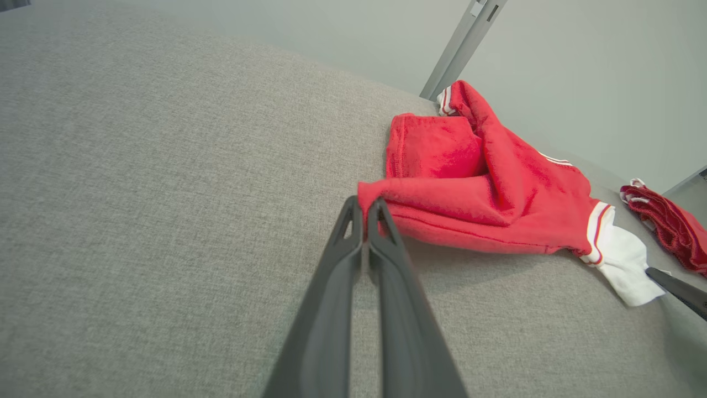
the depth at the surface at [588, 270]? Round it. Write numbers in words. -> twenty-six centimetres
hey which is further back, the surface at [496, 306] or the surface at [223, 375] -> the surface at [496, 306]
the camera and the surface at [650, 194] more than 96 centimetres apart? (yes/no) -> no
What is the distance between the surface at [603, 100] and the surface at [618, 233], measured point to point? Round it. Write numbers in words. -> sixty-five centimetres
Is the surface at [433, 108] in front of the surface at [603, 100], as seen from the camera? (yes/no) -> yes
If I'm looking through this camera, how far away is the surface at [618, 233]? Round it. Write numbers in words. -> twenty-nine centimetres
